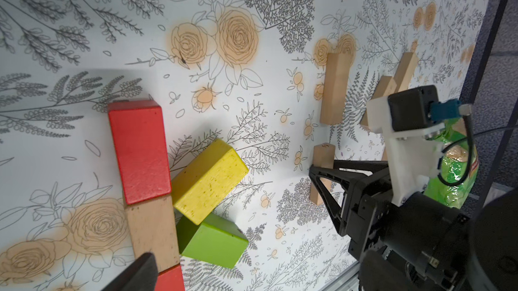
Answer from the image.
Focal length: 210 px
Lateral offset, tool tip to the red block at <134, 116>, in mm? 71 millimeters left.
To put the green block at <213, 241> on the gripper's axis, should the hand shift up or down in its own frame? Down.
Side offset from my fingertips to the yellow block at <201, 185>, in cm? 4 centimeters left.
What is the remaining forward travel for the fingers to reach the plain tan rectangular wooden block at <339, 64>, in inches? Approximately 7 inches.
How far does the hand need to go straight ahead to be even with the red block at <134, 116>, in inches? Approximately 2 inches.
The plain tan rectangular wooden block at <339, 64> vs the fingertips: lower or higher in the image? Higher.
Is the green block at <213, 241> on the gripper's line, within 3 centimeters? No.
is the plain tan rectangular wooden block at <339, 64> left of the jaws No.
